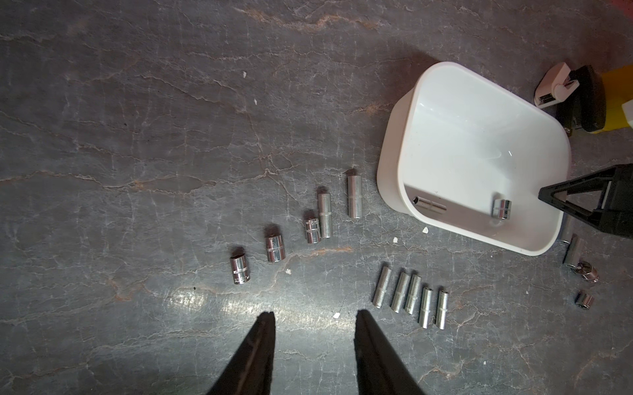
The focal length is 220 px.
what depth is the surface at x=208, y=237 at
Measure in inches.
around 9.2 in
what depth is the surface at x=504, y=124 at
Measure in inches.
around 11.7 in
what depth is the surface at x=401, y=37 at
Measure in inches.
around 11.6 in
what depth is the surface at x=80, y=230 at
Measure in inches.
around 8.0 in
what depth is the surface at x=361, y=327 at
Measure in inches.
around 3.3 in
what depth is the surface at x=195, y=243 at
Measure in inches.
around 9.0 in
